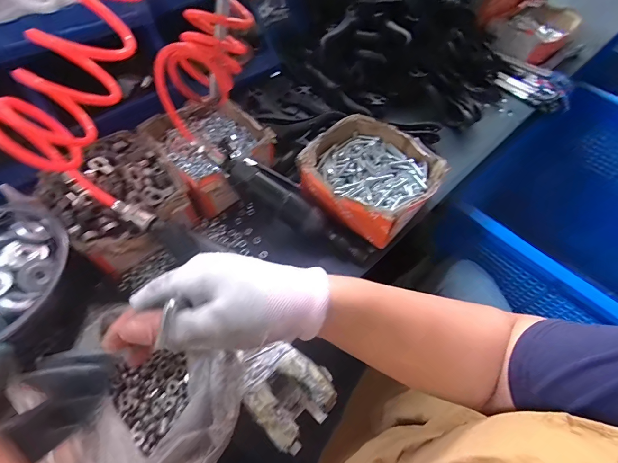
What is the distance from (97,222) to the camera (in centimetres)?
38.8

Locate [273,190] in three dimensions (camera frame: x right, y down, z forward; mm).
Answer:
(-46, -53, 430)

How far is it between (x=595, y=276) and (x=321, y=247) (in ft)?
3.766

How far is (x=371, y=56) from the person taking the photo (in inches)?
24.31

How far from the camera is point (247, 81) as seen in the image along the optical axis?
685 millimetres

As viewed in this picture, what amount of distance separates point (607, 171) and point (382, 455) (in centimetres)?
99.4

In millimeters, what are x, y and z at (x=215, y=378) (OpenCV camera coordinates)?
(-85, 135, 308)

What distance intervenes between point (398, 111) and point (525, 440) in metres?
0.539

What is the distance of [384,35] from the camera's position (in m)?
0.625

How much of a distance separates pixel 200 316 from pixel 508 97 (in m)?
0.733

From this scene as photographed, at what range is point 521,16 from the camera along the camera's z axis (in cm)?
80.1

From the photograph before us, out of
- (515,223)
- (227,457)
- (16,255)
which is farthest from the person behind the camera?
(515,223)

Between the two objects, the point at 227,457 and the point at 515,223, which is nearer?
the point at 227,457

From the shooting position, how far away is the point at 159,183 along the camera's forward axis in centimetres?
42.1

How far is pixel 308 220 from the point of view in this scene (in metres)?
0.427

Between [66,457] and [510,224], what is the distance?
133.9cm

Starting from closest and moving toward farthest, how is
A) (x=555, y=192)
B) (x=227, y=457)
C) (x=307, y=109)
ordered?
(x=227, y=457)
(x=307, y=109)
(x=555, y=192)

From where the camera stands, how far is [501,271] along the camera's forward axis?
631 mm

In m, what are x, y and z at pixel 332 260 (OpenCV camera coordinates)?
(0.032, 0.039, 0.446)

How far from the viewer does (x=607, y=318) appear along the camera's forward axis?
1.723 ft

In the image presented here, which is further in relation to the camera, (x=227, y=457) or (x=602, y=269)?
(x=602, y=269)

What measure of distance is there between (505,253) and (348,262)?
13.08 inches

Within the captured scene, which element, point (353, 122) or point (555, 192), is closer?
point (353, 122)
